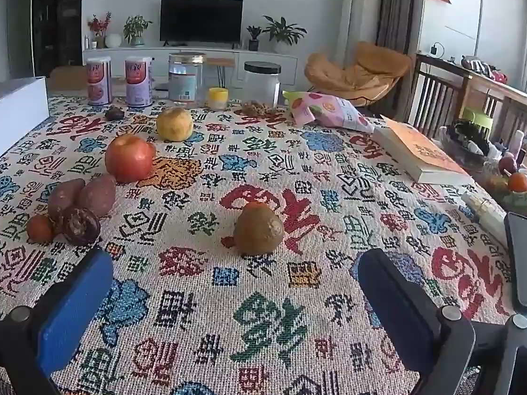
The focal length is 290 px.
Prompt: How wide is the round brownish-green fruit at (x=259, y=230), so I know how far to open the claw?
A) 94 mm B) 67 mm C) 47 mm D) 134 mm
Response: C) 47 mm

Prompt: When you look at this picture and think about how far things are from the camera, which would you say is nearer, the round brownish-green fruit at (x=259, y=230) or the red apple at (x=128, y=154)?
A) the red apple B) the round brownish-green fruit
Response: B) the round brownish-green fruit

